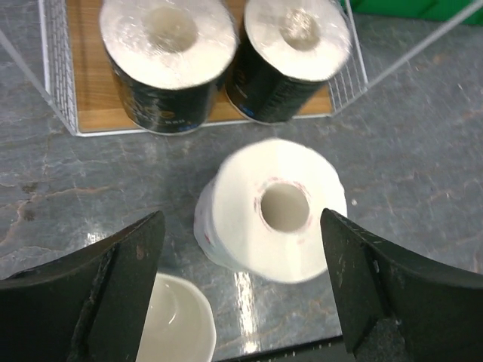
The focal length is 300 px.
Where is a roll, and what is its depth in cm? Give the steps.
Location: (259, 210)
Endpoints: (249, 271), (295, 143)
Apparent span = sqrt((295 - 249)**2 + (271 - 143)**2) = 136 px
True span ~ 10.3 cm
Depth = focal length * true span / apparent span = 300 * 10.3 / 136 = 22.7 cm
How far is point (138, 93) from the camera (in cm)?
22.5
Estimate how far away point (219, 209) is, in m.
0.206
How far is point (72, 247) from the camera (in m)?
0.278
